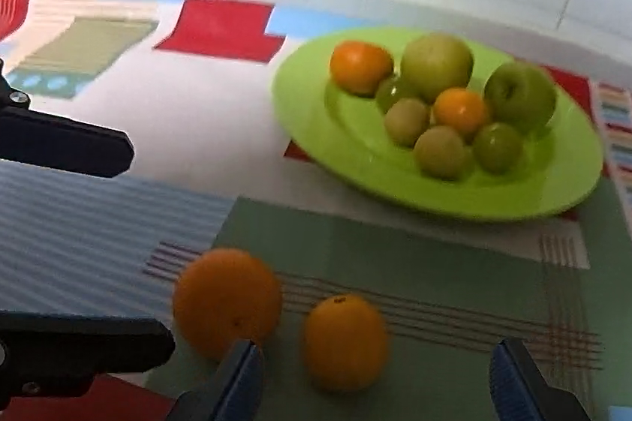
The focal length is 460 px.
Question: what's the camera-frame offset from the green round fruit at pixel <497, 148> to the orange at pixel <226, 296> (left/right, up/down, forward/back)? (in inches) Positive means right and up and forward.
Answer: [-4.7, -2.6, -4.1]

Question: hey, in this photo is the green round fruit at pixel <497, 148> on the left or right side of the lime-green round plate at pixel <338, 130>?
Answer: right

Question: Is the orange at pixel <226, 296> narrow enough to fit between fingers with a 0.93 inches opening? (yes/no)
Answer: no

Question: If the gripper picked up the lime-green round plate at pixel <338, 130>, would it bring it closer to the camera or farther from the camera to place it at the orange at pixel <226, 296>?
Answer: closer

